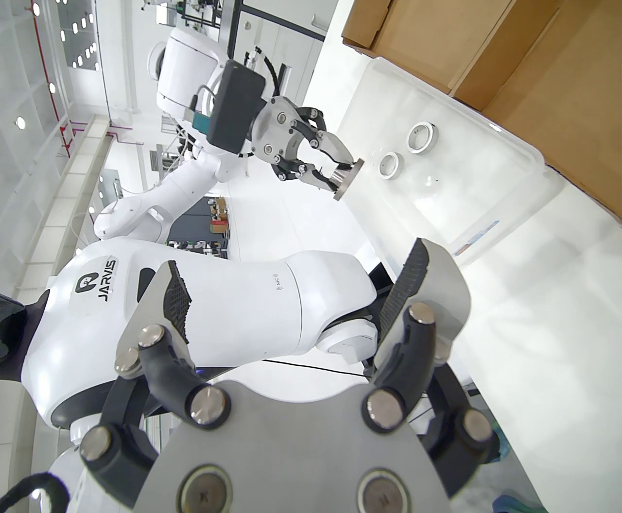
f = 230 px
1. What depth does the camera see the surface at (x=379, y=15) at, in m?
0.416 meters.
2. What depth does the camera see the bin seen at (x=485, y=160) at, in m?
0.289 meters.
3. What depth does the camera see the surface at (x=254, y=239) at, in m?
3.320 meters.
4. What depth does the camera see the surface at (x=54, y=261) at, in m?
3.853 meters.
